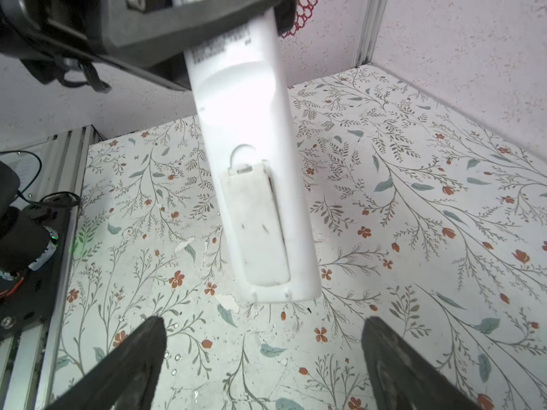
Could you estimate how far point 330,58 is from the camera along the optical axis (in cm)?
64.4

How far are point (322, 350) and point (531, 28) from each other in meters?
0.55

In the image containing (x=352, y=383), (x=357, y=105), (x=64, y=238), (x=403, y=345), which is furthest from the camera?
(x=357, y=105)

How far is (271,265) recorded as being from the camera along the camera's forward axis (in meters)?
0.12

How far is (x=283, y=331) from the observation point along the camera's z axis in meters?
0.25

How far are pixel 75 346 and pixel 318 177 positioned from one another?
0.37 m

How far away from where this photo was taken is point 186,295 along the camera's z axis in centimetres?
27.1

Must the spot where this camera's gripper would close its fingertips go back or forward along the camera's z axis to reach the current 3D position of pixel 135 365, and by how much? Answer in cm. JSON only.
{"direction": "back", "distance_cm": 2.2}

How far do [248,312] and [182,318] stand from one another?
2.90 inches

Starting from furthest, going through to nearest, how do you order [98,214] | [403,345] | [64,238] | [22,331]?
[98,214]
[64,238]
[22,331]
[403,345]

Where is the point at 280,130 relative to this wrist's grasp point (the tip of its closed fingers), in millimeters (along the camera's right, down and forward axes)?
(8, -82, 13)

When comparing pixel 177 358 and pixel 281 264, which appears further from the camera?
pixel 177 358

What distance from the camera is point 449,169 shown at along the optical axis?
0.37 meters

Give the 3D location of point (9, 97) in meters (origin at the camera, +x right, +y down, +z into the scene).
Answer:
(-0.512, -0.196, 0.420)

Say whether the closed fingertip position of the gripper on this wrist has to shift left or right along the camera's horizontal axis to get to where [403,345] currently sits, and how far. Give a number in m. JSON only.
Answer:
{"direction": "right", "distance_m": 0.047}

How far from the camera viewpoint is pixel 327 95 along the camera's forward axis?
1.727 feet

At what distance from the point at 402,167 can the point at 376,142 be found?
0.223 feet

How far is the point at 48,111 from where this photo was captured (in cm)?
45.8

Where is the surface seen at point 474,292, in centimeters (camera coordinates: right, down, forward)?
(22.1, 9.0, 26.3)

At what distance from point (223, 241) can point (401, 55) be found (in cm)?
61.2

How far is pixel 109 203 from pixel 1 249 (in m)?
0.13

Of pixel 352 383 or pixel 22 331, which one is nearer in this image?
pixel 352 383

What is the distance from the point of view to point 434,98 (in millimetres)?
534

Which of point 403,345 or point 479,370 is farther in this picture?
point 479,370

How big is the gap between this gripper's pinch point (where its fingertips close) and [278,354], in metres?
0.17

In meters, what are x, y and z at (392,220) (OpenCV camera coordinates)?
(0.163, 0.019, 0.322)

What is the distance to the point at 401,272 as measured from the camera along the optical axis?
280 millimetres
